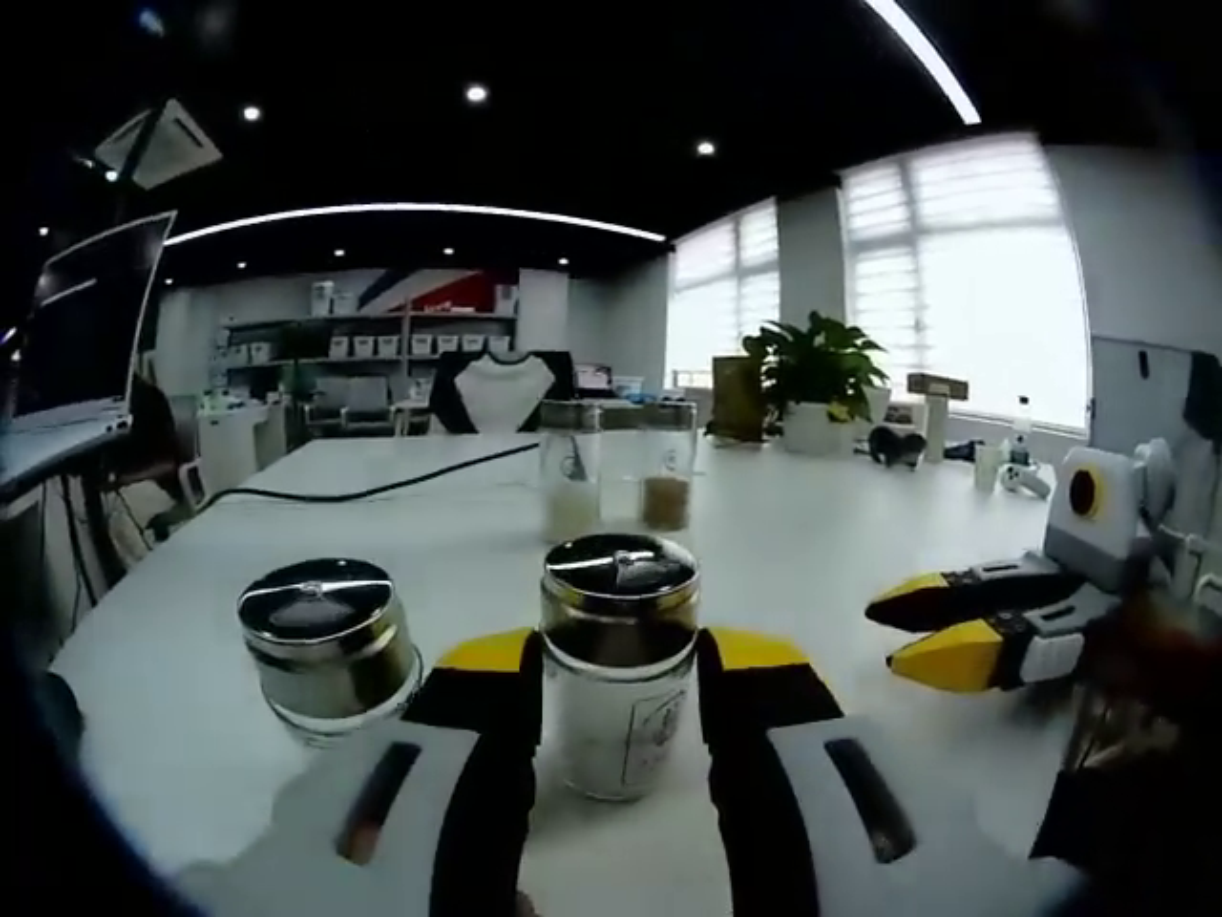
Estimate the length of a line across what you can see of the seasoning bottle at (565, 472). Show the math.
Actual size: about 4.8 cm
Edge pixels: (541, 472), (598, 472)
Size in the image = 598 - 541 = 57 px
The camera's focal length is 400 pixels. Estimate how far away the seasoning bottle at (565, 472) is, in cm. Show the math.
Distance = focal length * actual size / size in the image = 400 * 4.8 / 57 = 33.7 cm
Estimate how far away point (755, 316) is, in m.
3.228
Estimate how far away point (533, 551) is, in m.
0.323
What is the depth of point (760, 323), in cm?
318.3
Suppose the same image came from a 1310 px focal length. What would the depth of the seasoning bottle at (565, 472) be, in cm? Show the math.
Distance = focal length * actual size / size in the image = 1310 * 4.8 / 57 = 110.3 cm
